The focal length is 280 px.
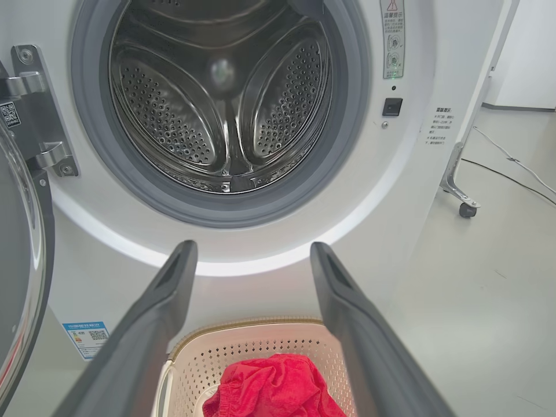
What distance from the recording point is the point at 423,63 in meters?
0.329

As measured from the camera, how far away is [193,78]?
2.054ft

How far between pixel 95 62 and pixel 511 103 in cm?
370.7

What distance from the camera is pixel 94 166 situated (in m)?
0.326

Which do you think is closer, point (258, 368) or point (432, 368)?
point (258, 368)

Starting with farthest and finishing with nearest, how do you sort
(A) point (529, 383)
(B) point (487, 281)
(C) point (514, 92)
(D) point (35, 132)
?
1. (C) point (514, 92)
2. (B) point (487, 281)
3. (A) point (529, 383)
4. (D) point (35, 132)

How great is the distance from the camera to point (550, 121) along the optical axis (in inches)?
105.00

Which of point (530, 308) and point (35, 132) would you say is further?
point (530, 308)

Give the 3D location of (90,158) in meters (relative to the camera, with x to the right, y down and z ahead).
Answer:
(-0.221, -0.059, 0.320)

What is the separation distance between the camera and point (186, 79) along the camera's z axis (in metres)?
0.629

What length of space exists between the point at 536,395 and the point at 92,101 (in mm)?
854

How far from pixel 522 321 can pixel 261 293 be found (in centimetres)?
65.5

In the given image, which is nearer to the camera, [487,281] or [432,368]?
[432,368]

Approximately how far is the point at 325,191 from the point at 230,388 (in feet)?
0.965

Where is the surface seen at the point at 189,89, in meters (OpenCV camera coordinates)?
(-0.200, -0.268, 0.639)

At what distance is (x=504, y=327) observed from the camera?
2.131 feet

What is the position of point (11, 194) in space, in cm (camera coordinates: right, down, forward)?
(-17.8, -1.0, 17.3)

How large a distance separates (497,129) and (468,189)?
138.2 centimetres

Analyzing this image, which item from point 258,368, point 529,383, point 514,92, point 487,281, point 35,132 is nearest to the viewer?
point 35,132

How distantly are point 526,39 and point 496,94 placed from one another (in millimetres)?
484

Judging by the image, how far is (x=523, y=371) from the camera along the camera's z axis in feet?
1.823

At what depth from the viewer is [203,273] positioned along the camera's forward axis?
0.410 metres

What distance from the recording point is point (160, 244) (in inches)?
15.52
